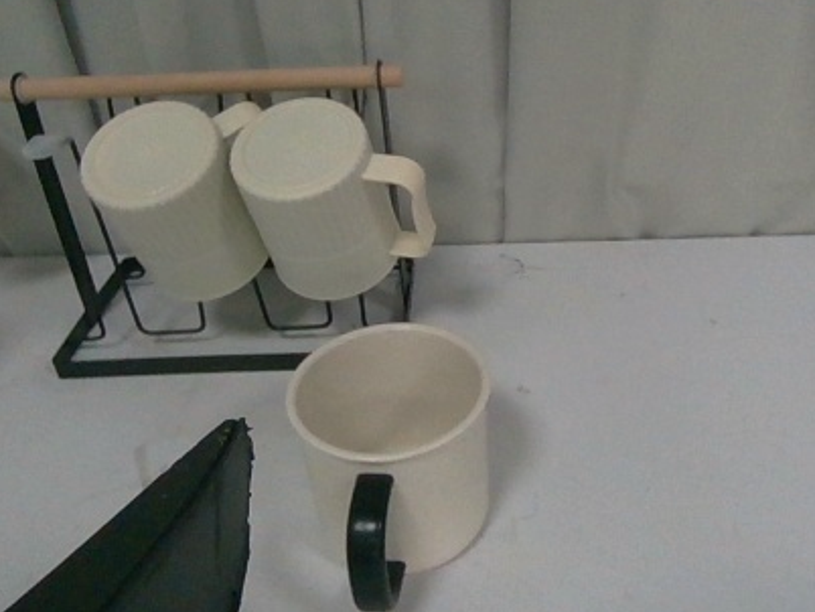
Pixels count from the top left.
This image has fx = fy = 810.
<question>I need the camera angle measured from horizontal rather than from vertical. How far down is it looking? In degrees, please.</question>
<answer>35 deg</answer>
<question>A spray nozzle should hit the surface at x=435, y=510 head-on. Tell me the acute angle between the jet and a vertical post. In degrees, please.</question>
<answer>85 deg</answer>
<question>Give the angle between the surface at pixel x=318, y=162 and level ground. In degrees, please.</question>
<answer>28 deg</answer>
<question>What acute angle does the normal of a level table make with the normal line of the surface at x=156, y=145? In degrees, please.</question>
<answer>28 deg</answer>
